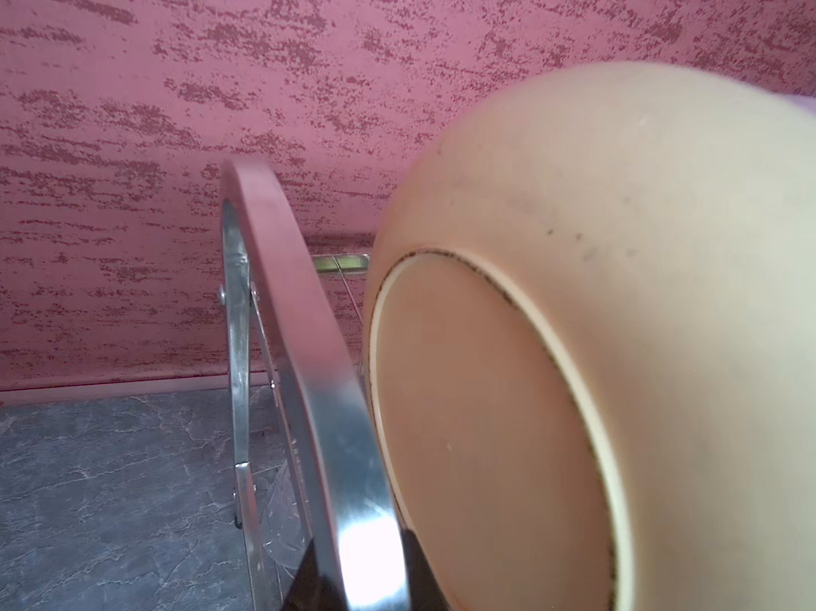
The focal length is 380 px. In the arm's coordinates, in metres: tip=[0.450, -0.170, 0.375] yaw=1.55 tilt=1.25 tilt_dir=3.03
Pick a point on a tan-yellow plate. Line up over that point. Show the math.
Tan-yellow plate: pixel (636, 304)
Where the gripper would land: (359, 556)
Offset right in the image ~ 0.031 m
Offset up in the image ~ 0.019 m
Image right, in the arm's axes = (cos(yaw), sin(yaw)) = (cos(1.55), sin(1.55)) = (0.021, 1.000)
Image up, in the arm's axes = (-sin(yaw), cos(yaw)) = (-1.000, 0.021)
Move = offset right * image right + offset up * image up = 0.031 * (0.021, 1.000) + 0.019 * (-1.000, 0.021) = (-0.018, 0.031) m
Goal = tip + move = (0.450, -0.170) + (-0.018, 0.031) = (0.432, -0.139) m
Distance to move = sqrt((-0.018)**2 + 0.031**2) = 0.036 m
Lined up to begin with (within 0.02 m)? 0.036 >= 0.02, so no
